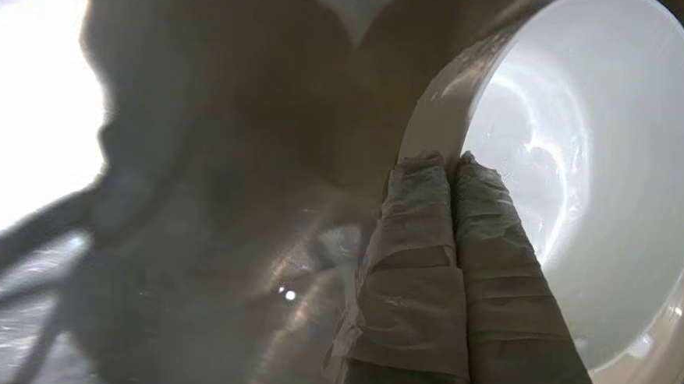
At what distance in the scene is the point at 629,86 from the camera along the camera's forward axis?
17.9cm

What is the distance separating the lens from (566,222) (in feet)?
0.658

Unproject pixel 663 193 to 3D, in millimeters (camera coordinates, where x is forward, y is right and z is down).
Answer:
(185, 127, 1)

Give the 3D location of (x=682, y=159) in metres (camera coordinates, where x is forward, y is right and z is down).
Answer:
(0.178, 0.129, -0.013)

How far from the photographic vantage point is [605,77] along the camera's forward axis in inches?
7.08

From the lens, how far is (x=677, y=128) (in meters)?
0.175

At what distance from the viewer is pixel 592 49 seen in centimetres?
17.1

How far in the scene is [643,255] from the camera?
0.616ft

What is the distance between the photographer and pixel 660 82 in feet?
0.561

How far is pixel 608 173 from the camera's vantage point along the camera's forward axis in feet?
0.641

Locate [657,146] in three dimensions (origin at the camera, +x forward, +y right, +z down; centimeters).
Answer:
(18.4, 12.3, -1.8)

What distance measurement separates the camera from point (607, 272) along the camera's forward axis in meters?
0.193
